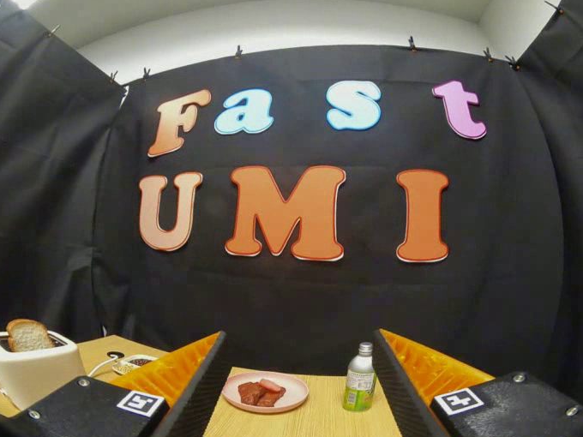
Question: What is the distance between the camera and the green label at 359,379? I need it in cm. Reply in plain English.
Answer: The camera sees the green label at 359,379 at a depth of 41.8 centimeters.

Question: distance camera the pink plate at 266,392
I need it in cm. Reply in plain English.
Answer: Along the camera's viewing axis, the pink plate at 266,392 is 49.3 centimeters out.

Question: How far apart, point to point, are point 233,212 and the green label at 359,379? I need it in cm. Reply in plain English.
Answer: A string stretched from point 233,212 to the green label at 359,379 would measure 66.9 centimeters.

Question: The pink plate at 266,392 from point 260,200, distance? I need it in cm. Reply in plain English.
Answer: The segment joining the pink plate at 266,392 and point 260,200 has a length of 62.1 centimeters.

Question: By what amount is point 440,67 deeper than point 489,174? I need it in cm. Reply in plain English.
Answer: With point 489,174 set to zero depth, point 440,67 sits at 10.9 centimeters.

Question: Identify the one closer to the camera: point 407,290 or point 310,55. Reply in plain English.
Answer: Checking point 407,290 against point 310,55, the one with less depth is point 407,290.

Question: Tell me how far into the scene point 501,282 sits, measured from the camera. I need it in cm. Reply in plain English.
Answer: The camera sees point 501,282 at a depth of 63.9 centimeters.

